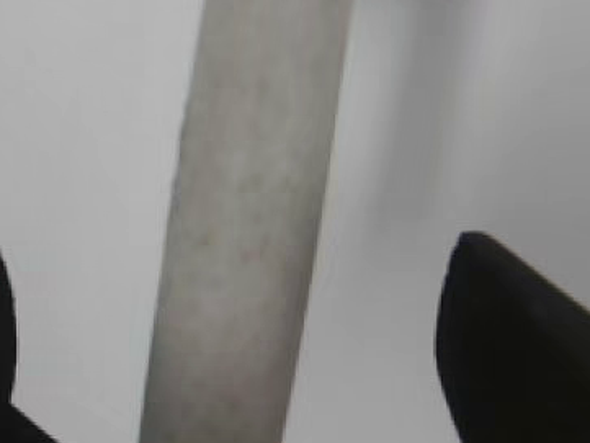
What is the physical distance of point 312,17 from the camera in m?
0.092

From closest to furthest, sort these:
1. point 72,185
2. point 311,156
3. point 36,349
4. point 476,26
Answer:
point 311,156, point 476,26, point 72,185, point 36,349

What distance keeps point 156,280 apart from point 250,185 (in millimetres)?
179

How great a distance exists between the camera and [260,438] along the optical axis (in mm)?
107

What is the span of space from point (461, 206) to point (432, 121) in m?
0.029

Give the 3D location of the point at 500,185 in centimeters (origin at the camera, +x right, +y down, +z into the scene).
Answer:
(6.2, -1.1, 24.9)

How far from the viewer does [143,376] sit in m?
0.283

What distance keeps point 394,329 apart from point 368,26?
0.099 metres

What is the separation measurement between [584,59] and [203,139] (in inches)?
6.67

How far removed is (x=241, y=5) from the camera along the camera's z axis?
9.2 cm

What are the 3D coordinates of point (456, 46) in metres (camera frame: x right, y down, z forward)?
(0.047, -0.051, 0.233)

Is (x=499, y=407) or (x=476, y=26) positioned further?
(x=476, y=26)

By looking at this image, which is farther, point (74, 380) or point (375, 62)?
point (74, 380)

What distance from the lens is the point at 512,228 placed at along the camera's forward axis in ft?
0.833

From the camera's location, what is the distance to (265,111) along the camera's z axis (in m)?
0.094

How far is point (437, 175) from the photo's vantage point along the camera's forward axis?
24.9 cm

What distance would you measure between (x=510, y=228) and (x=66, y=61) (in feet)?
0.480

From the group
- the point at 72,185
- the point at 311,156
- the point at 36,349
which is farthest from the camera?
the point at 36,349

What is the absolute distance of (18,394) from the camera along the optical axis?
0.946 feet

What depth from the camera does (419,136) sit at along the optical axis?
24.4 centimetres

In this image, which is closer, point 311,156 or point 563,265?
point 311,156

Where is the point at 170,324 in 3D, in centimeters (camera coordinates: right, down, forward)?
(-1.6, 1.3, 10.3)

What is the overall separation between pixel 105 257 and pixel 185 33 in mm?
81
